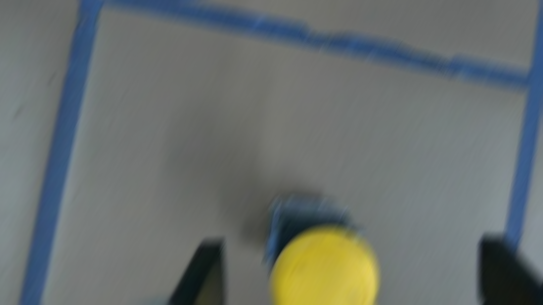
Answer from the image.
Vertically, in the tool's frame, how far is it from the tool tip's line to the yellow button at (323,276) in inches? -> Down 0.4 inches
